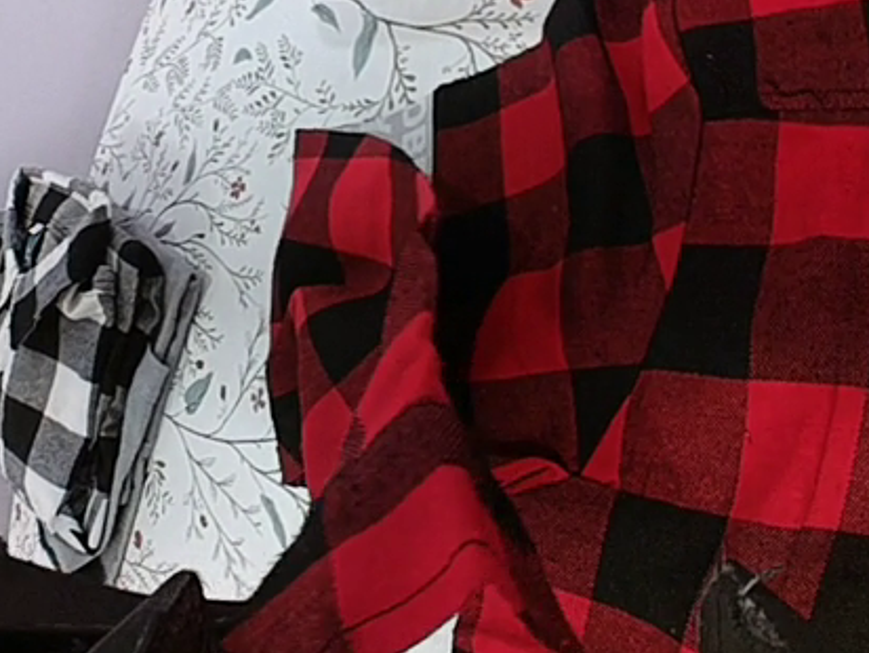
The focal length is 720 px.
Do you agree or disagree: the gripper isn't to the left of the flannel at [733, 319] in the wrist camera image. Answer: disagree
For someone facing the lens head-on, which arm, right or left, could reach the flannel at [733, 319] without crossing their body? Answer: left
